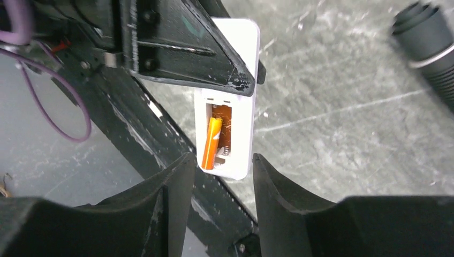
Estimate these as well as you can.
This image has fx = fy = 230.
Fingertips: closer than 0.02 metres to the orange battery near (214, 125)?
no

